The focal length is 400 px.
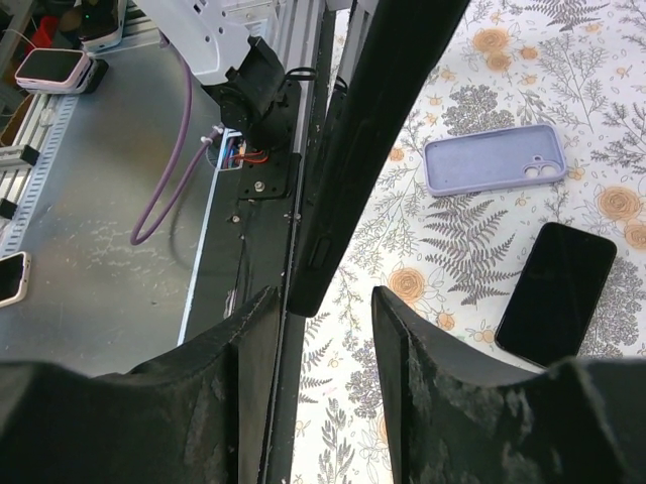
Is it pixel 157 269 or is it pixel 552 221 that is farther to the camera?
pixel 157 269

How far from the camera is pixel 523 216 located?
1.421 feet

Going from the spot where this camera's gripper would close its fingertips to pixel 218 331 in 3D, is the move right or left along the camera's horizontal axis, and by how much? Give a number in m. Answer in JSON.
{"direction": "left", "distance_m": 0.025}

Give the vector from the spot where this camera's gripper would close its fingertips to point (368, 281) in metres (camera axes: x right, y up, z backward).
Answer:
(0.050, -0.021, -0.303)

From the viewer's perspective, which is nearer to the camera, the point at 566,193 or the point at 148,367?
the point at 148,367

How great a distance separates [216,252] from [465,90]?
1.281 ft

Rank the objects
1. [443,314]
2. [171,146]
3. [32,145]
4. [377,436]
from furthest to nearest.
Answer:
[32,145] → [171,146] → [443,314] → [377,436]

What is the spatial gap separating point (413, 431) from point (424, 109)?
19.94 inches

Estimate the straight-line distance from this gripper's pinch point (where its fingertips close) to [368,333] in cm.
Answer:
29.5

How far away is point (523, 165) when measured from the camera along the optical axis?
452 millimetres

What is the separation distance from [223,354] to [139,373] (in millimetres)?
18

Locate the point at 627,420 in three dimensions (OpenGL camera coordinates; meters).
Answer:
(0.024, -0.014, -0.031)

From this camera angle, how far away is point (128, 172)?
2.046 feet

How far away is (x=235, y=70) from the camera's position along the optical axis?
418 mm

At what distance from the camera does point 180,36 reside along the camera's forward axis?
39.0 cm

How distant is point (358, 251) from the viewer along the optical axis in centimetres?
47.0

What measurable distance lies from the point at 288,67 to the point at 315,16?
0.361 ft

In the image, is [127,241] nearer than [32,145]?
Yes

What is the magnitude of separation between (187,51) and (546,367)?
1.552 ft

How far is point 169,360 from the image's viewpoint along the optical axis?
8.0 cm

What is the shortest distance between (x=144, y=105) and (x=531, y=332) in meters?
0.677

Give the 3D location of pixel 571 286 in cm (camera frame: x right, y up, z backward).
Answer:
(24.2, -4.0, -38.7)

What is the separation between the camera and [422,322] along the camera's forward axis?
105 millimetres

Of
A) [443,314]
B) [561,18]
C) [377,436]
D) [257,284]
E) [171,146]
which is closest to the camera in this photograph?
[377,436]

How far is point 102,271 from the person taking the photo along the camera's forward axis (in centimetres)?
56.0

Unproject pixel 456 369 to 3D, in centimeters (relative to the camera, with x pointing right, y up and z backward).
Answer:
(2.4, -2.3, -7.3)

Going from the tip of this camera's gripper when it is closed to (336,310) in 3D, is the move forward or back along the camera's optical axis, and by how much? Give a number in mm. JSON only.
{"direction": "forward", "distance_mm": 301}
